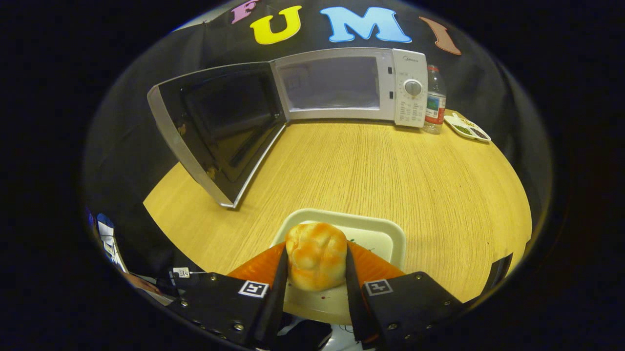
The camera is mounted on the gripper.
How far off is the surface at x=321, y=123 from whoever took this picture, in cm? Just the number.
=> 44.1
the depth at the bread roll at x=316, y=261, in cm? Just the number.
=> 10.7
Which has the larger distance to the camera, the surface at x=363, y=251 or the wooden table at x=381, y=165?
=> wooden table at x=381, y=165
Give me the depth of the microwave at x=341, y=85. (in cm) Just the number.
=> 32.9
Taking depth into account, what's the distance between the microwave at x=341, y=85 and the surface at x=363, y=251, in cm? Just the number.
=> 40.4
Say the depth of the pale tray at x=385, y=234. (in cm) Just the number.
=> 17.4
